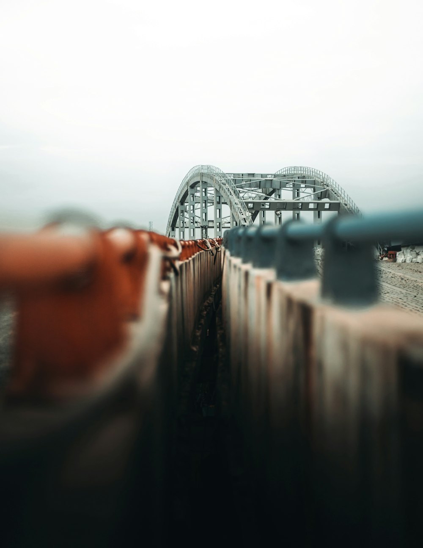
Operator: For my lab report, what is the width of the metal bracket on railing at pixel (x=348, y=270) (m)? Leave out the unit.
Robot: 0.15
Operator: What's the physical length of the metal bracket on railing at pixel (x=348, y=270) (m)? Leave out the unit.
Robot: 0.25
